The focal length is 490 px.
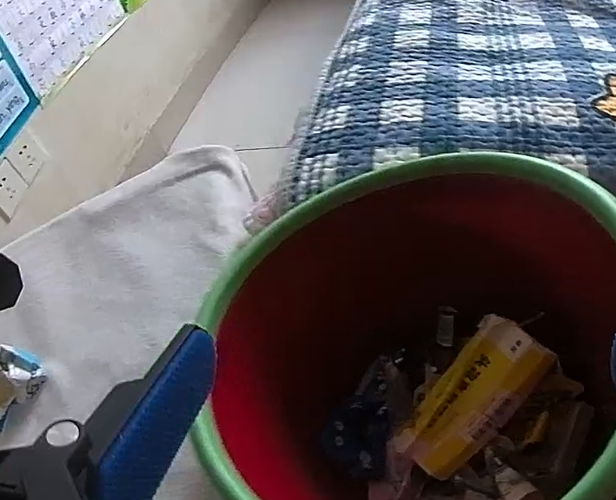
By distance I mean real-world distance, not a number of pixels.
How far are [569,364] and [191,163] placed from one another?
1.304 ft

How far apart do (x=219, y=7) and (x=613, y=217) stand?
1.643 m

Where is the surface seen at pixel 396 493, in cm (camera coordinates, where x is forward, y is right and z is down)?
(33.1, 5.7, 18.3)

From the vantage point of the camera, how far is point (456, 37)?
428mm

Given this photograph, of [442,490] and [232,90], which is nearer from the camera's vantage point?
[442,490]

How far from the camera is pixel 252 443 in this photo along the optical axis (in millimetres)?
263

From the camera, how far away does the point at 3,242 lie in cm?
88.0

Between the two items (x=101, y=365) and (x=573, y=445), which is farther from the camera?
(x=101, y=365)

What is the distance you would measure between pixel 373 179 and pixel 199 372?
0.724 ft

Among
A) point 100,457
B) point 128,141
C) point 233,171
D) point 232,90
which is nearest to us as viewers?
point 100,457

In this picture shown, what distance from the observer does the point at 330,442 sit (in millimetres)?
347

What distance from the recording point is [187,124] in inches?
55.96

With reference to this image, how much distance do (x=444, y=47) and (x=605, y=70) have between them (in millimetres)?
153

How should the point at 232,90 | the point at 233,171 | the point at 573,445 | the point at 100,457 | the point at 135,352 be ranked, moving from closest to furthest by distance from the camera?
the point at 100,457 → the point at 573,445 → the point at 135,352 → the point at 233,171 → the point at 232,90

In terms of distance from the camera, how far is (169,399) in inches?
3.95

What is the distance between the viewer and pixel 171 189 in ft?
1.591

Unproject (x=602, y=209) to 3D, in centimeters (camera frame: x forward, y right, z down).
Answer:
(20.7, 14.2, -1.7)

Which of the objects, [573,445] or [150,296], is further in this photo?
[150,296]

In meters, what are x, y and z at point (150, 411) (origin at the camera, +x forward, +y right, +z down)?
(0.092, -0.033, 0.032)

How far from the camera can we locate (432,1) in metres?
0.489

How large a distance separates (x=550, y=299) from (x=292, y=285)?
0.176 m

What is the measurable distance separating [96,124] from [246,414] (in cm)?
105.0

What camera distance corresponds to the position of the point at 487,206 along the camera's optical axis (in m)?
0.296
